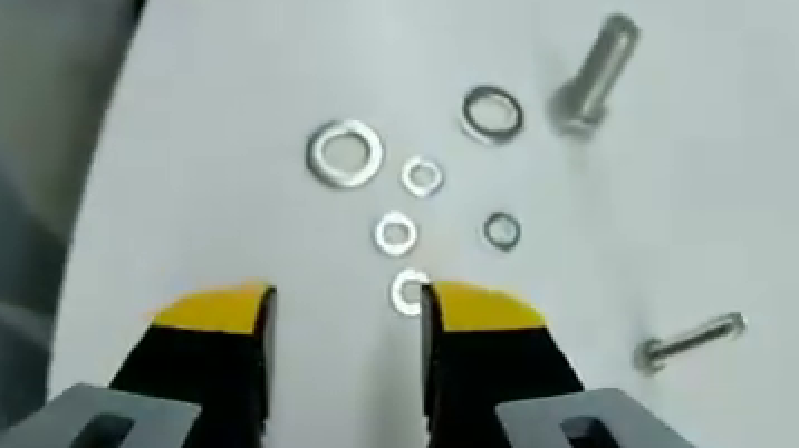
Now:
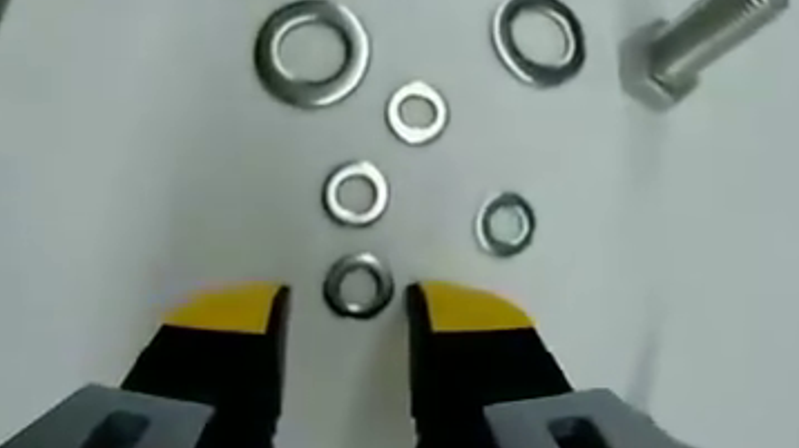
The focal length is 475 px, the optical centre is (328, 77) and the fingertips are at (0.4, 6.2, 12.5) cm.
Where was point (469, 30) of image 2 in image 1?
[443, 118]
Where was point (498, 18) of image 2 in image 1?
[460, 108]
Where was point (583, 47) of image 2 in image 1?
[522, 112]
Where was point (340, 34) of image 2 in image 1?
[360, 138]
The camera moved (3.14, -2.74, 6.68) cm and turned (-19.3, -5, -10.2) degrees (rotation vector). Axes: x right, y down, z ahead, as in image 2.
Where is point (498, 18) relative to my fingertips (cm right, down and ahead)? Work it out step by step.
In image 1: (460, 108)
Lens distortion: too large to triangulate
Depth ≈ 15.0 cm
Right of the camera ≈ 5.7 cm
Down from the camera ≈ -2.0 cm
From the fingertips = (right, down, depth) − fingertips = (5.7, -2.0, 15.0) − (0.4, 6.2, 12.5) = (5.3, -8.2, 2.5) cm
Between the fingers? no
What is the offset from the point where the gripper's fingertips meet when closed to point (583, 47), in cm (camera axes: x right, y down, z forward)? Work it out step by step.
In image 1: (522, 112)
Lens distortion: too large to triangulate
Depth ≈ 14.7 cm
Right of the camera ≈ 8.8 cm
Down from the camera ≈ -1.0 cm
From the fingertips = (right, down, depth) − fingertips = (8.8, -1.0, 14.7) − (0.4, 6.2, 12.5) = (8.4, -7.2, 2.2) cm
Between the fingers? no
